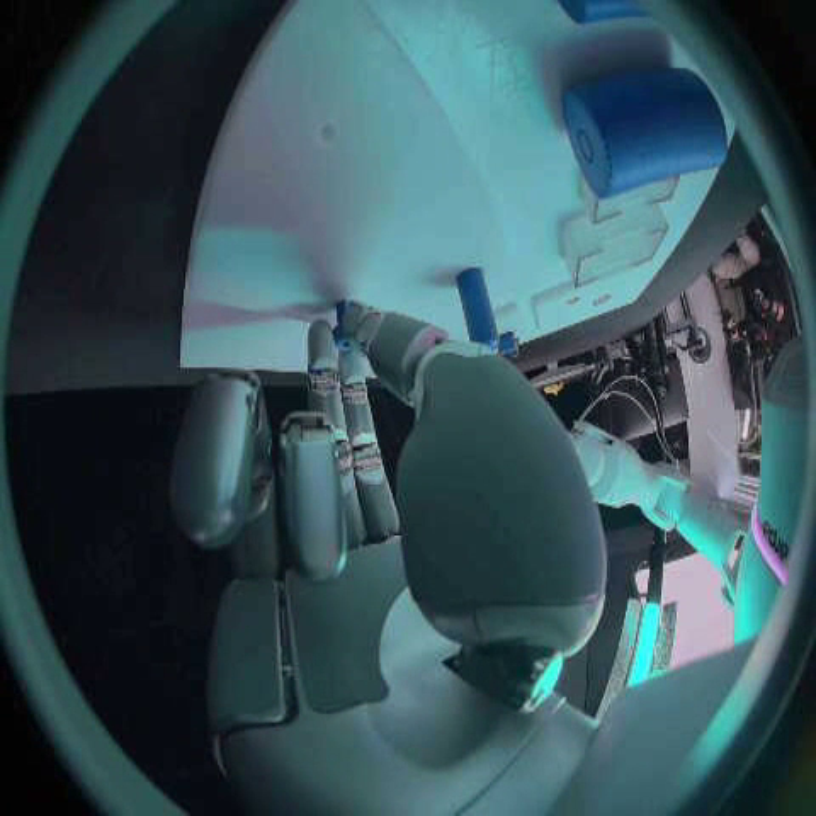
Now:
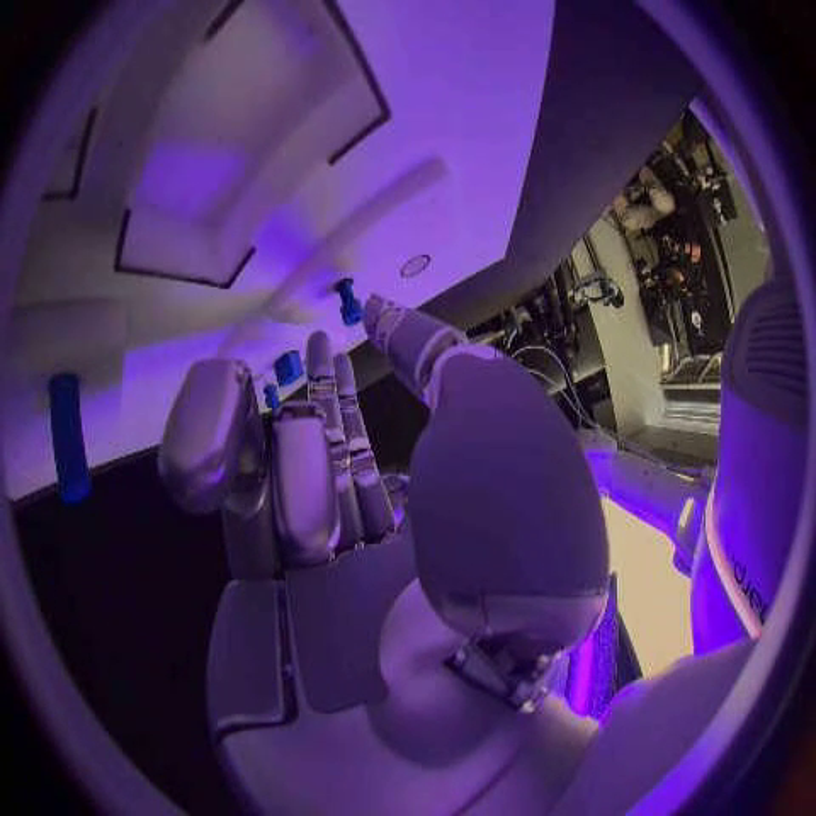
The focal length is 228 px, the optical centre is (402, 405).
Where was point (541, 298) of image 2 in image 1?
[641, 337]
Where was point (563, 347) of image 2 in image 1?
[656, 385]
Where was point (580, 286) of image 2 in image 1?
[671, 332]
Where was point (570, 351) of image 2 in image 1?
[662, 390]
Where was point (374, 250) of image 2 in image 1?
[592, 286]
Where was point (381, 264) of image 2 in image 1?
[588, 293]
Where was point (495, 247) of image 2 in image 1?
[631, 294]
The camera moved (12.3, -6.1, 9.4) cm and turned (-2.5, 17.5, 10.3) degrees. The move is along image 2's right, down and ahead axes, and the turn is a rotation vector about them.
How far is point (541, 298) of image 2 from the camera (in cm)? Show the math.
Match in image 1: (641, 337)
Lens distortion: too large to triangulate
Estimated depth ≈ 50.5 cm
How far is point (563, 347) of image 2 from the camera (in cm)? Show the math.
Match in image 1: (656, 385)
Lens distortion: too large to triangulate
Estimated depth ≈ 48.9 cm
